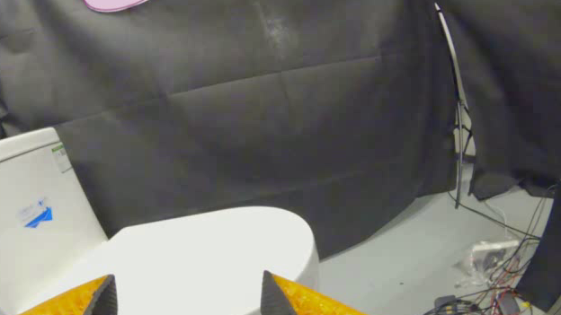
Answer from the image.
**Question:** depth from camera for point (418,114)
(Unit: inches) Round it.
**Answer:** Its depth is about 35 inches.

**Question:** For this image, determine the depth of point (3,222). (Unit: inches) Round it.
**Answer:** It's about 12 inches away.

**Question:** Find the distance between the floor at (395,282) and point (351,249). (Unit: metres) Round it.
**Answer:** 0.24 metres

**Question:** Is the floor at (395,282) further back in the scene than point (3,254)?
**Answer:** yes

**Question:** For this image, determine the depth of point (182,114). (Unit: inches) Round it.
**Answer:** About 28 inches.

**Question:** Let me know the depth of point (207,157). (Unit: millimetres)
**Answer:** It's roughly 739 millimetres from the lens.

